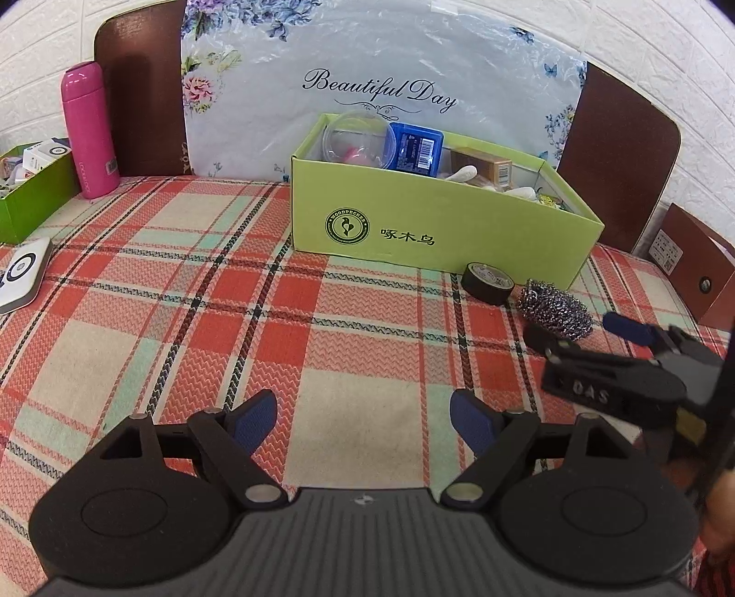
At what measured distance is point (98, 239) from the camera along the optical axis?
0.918 ft

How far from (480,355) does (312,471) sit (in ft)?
0.488

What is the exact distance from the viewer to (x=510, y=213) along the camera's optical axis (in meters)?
0.253

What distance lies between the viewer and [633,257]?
41.6cm

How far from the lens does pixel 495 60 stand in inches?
11.33

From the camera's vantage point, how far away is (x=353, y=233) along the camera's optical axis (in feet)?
0.929

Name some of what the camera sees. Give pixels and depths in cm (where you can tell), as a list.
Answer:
- brown box (698, 267)
- scourer (554, 310): 25.1 cm
- pink bottle (90, 129)
- floral board (377, 78): 31.9 cm

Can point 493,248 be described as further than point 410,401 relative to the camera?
Yes

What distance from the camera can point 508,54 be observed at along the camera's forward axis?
11.01 inches

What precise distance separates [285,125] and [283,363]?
0.977ft

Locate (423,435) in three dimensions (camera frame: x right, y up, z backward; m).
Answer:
(0.037, -0.076, -0.197)

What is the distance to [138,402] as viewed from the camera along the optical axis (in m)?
0.180

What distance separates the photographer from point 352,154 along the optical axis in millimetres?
364

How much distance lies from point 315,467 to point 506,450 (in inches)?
5.20

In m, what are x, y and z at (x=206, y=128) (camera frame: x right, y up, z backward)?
(-0.201, 0.233, -0.359)

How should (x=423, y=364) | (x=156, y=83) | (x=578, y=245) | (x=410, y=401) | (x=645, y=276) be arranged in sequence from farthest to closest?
(x=645, y=276), (x=156, y=83), (x=578, y=245), (x=423, y=364), (x=410, y=401)

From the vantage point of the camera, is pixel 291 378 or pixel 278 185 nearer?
pixel 291 378

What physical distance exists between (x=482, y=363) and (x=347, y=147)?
285 mm
